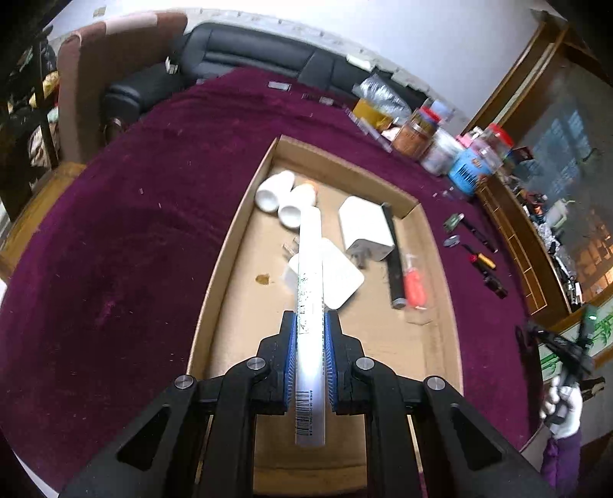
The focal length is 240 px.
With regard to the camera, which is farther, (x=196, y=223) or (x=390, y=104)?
(x=390, y=104)

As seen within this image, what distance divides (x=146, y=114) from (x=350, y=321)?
37.6 centimetres

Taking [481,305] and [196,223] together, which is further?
[481,305]

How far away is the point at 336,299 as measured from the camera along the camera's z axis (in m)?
0.165

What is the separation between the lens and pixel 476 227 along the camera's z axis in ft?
1.534

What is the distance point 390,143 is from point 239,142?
39.7cm

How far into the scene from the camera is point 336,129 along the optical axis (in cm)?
41.2

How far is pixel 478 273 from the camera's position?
13.65 inches

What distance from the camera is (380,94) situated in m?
1.108

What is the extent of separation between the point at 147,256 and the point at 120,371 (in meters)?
0.087

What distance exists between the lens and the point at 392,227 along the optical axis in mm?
268

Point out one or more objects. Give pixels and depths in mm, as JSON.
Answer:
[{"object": "black cylinder", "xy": [394, 260], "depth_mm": 236}, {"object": "white charger", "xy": [366, 228], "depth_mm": 222}, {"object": "shallow cardboard tray", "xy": [249, 325], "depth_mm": 154}, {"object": "red screwdriver", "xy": [415, 285], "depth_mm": 234}, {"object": "long white tube", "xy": [310, 268], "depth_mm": 134}]

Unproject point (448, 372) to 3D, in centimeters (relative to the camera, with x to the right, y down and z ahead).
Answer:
(12.9, 10.4, 16.9)

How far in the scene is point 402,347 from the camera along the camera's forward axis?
0.195m

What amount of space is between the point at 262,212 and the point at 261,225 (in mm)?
17

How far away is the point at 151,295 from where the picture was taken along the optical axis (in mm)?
136

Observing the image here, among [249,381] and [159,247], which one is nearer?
[249,381]

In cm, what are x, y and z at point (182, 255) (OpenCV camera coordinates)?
(-9.6, -0.2, 16.3)
